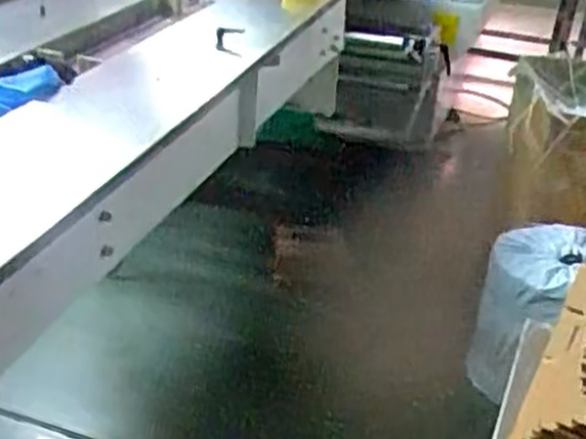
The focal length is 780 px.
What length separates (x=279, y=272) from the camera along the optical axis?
2188 mm

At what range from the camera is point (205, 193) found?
2.219 m

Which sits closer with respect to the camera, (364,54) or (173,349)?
(173,349)

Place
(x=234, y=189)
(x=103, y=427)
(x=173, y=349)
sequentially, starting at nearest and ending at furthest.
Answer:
(x=103, y=427), (x=173, y=349), (x=234, y=189)

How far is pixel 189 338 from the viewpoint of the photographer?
199.2 centimetres

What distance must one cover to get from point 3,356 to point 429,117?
1802 mm

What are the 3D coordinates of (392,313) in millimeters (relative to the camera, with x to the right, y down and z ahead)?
(263, 248, 2067)

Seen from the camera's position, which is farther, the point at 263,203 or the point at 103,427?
the point at 263,203

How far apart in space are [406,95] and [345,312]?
0.707 m

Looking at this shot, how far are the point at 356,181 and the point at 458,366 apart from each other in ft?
1.773

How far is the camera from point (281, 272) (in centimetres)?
219.1

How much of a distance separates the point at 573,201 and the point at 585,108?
0.802 feet

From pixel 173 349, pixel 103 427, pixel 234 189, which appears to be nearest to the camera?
pixel 103 427

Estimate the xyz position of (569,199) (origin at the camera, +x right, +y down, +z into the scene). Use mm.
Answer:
(730, -54, 2096)

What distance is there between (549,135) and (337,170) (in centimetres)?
54.0

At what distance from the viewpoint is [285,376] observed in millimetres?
1955

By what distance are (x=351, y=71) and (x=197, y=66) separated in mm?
970

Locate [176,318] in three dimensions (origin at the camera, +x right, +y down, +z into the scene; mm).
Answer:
(-303, 259, 2024)

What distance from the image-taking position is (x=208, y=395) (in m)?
1.848

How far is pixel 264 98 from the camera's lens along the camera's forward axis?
4.637 ft

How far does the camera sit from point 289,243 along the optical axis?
219.5 centimetres

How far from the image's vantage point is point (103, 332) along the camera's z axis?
6.483ft

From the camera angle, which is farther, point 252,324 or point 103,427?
point 252,324
